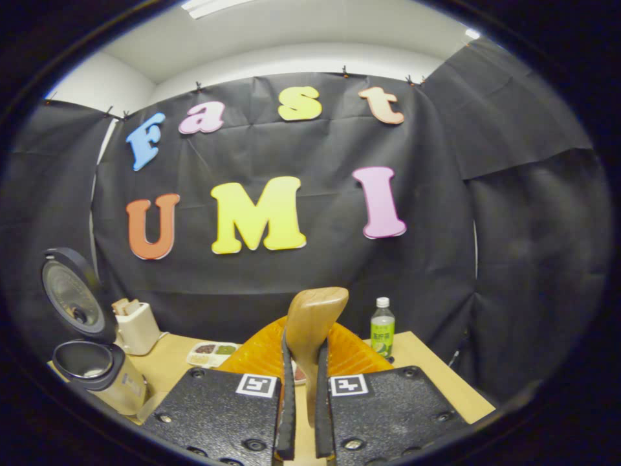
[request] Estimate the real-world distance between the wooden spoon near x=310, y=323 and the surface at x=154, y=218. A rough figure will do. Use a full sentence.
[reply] The direct distance between the wooden spoon near x=310, y=323 and the surface at x=154, y=218 works out to 0.89 m.
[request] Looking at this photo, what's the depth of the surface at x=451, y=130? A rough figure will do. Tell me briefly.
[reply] The surface at x=451, y=130 is at a depth of 0.70 m.
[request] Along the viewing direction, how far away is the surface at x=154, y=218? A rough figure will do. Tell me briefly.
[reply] The depth at the surface at x=154, y=218 is 0.69 m.
